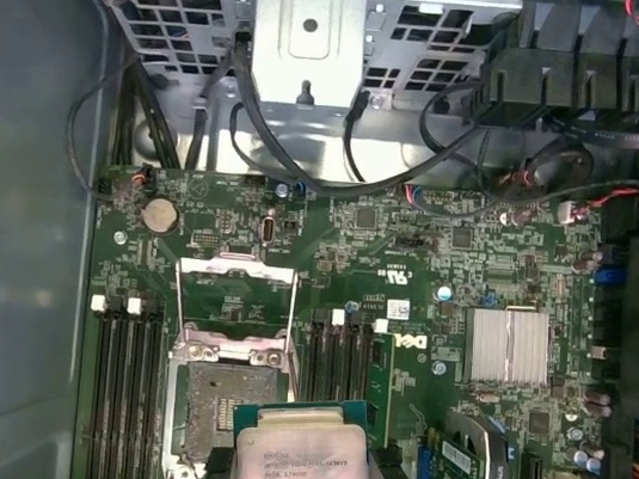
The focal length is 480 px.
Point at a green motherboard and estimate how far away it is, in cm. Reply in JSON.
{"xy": [404, 295], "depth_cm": 28.2}
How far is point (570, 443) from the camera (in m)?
0.28
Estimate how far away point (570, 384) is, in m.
0.28
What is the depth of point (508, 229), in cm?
28.4
